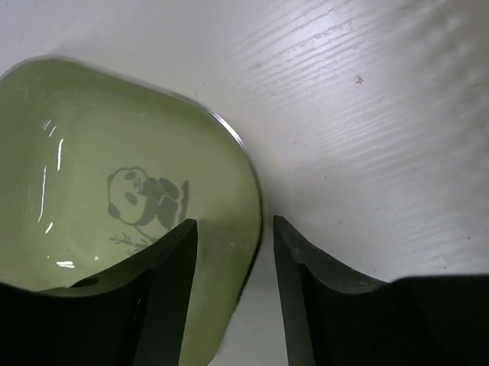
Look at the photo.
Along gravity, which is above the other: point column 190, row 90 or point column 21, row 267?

Point column 21, row 267.

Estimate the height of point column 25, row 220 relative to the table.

Approximately 16 millimetres.

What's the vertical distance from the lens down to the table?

Approximately 139 millimetres.

